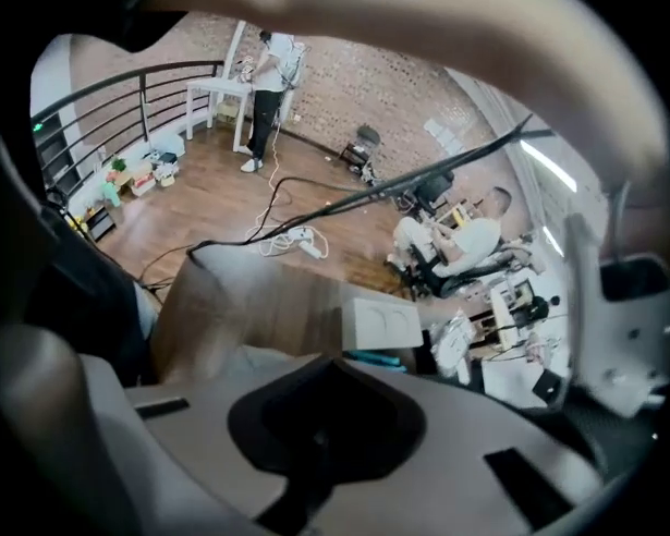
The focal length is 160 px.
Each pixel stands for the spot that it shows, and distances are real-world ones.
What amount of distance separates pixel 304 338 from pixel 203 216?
1.409 metres

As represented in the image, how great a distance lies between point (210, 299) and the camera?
11.22 inches

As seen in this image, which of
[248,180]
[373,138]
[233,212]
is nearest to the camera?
[233,212]

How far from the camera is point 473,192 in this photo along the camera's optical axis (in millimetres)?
2935

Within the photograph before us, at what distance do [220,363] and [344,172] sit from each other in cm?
294.4

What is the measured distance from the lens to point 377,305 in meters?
0.394

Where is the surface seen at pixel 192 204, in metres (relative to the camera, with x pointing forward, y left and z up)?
(1.095, 1.231, 0.552)

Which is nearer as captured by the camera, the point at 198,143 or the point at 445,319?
the point at 445,319

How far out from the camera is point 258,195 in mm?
1489

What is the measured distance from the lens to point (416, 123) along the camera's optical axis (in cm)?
211.6

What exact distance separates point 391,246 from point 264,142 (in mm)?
2037

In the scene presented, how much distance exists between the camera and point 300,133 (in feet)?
7.741

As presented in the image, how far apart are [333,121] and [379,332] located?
10.474ft

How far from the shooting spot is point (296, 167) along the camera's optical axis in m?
2.007

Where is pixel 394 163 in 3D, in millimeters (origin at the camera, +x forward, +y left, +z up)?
(2794, -1174, 2028)

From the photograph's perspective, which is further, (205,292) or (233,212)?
(233,212)

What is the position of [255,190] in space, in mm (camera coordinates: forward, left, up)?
(1497, 816, 803)

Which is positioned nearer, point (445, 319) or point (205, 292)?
point (205, 292)

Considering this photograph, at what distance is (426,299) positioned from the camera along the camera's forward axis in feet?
6.671

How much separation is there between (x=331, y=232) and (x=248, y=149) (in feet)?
4.925

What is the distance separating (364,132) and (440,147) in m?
1.510

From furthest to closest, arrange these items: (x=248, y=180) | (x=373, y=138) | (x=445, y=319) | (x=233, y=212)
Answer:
(x=373, y=138), (x=248, y=180), (x=233, y=212), (x=445, y=319)

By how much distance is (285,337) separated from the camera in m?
0.327
